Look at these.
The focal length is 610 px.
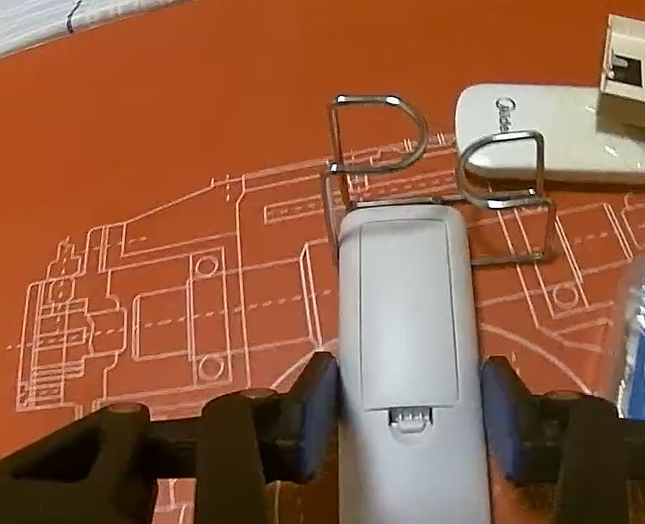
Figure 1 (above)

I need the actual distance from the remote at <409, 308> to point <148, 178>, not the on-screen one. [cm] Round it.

13

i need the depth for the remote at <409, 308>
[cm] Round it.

16

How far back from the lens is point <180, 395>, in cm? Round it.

18

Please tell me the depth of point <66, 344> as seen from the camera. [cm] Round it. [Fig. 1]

20

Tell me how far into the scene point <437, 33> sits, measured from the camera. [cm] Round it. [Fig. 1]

25

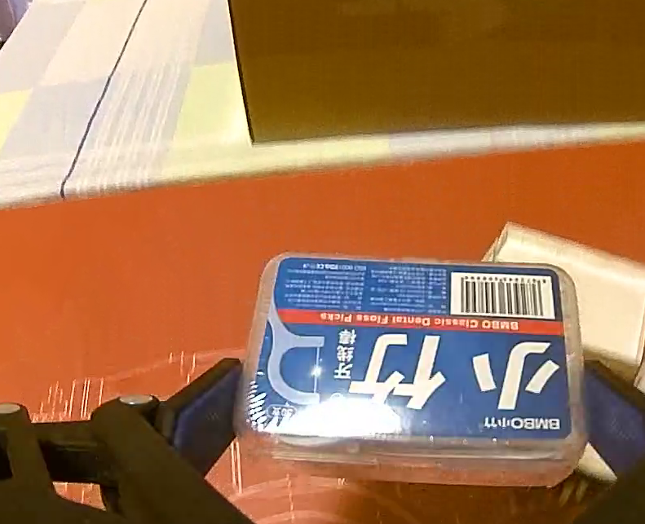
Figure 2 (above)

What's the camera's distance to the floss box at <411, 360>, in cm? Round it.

14

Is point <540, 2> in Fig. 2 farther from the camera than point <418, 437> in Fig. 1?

yes

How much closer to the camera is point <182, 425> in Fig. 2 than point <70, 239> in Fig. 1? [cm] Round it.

11

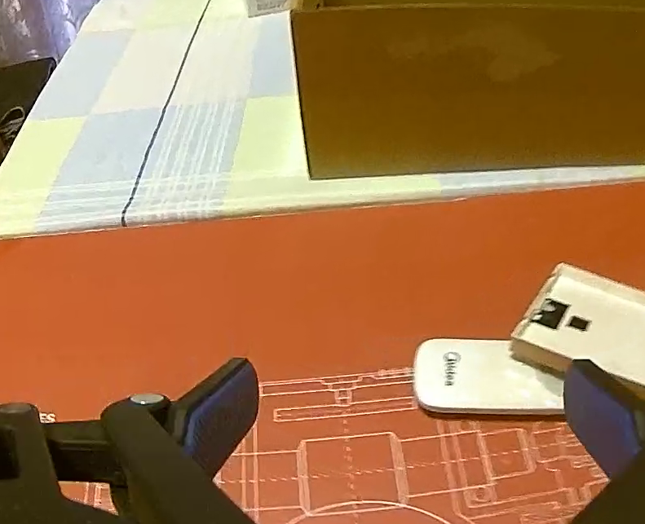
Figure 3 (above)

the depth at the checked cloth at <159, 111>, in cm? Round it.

50

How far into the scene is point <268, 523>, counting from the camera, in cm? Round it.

26

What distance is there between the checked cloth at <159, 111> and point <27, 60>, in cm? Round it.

140

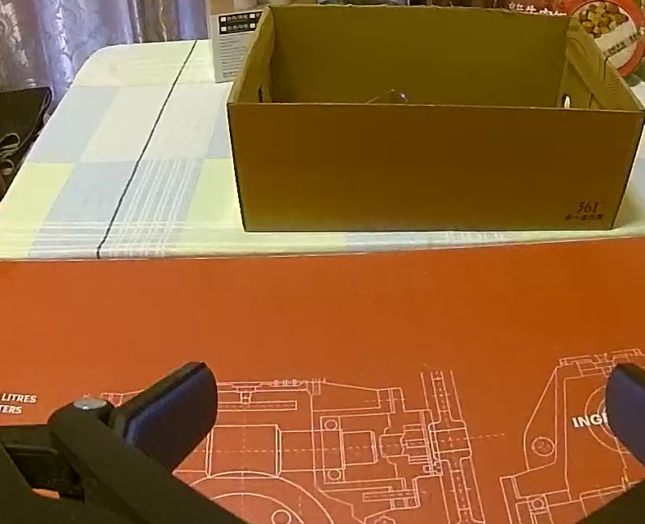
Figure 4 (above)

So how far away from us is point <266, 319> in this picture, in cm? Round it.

46

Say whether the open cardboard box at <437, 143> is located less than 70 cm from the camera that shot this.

yes

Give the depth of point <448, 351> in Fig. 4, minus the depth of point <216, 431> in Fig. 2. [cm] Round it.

30

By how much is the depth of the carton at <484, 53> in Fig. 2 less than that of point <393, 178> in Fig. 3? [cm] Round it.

7

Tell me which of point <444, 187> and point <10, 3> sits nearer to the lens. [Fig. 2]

point <444, 187>

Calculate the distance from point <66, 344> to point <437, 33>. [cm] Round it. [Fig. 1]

20

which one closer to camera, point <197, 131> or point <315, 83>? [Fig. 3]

point <315, 83>

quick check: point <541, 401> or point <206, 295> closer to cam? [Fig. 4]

point <541, 401>

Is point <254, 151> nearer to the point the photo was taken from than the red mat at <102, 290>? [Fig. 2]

no

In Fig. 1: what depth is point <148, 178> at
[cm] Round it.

23

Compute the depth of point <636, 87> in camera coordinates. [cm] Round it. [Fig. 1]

18

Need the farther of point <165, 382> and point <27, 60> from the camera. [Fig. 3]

point <27, 60>

